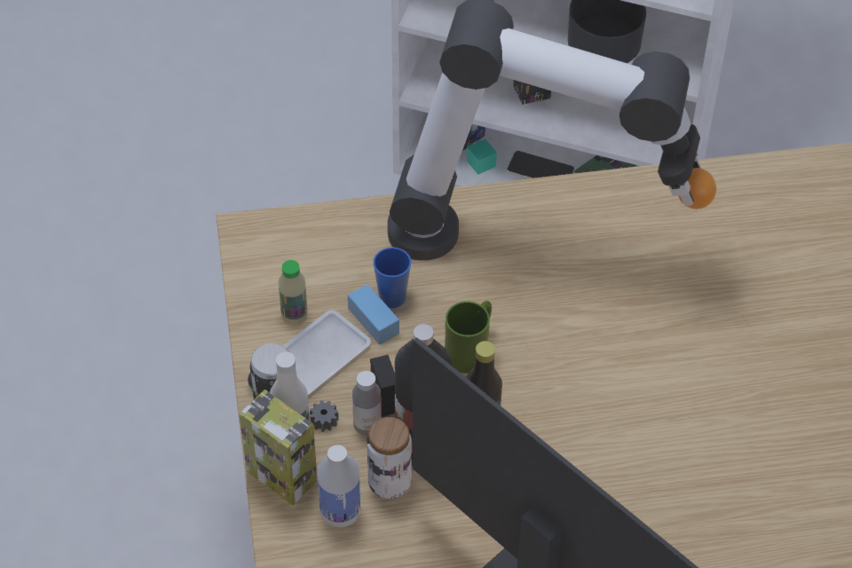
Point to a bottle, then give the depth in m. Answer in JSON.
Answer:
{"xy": [292, 294], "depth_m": 3.132}

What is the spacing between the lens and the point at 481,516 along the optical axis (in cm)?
281.8

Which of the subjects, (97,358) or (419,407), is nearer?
(419,407)

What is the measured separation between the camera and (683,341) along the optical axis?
318.6cm

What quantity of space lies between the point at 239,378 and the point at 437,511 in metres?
0.422

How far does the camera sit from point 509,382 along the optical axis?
313.0cm

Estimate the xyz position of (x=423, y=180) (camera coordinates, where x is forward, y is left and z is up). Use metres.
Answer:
(3.157, 0.004, 0.176)

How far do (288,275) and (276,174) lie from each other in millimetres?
1524

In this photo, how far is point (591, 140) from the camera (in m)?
4.324

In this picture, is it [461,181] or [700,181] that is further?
[461,181]

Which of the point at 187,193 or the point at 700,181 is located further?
the point at 187,193

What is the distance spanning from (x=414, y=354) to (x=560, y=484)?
28.6 cm

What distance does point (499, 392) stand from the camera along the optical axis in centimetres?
295.1

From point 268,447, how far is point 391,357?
1.149ft

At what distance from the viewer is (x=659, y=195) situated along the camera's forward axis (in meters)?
3.387

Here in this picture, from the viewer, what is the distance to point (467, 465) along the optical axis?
108.19 inches

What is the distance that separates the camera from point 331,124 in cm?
470.5

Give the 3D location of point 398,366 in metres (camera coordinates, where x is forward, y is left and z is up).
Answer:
(2.853, 0.042, -0.127)
